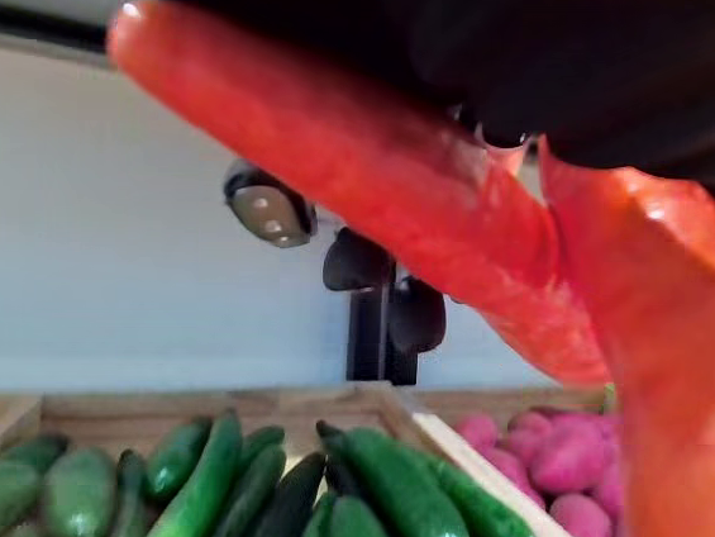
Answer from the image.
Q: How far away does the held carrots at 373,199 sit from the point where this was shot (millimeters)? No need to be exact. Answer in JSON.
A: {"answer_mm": 73}
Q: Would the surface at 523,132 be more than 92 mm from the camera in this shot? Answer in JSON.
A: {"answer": false}
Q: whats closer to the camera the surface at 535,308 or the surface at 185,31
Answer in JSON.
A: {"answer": "surface at 185,31"}
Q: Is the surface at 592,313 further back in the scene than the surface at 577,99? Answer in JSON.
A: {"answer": true}
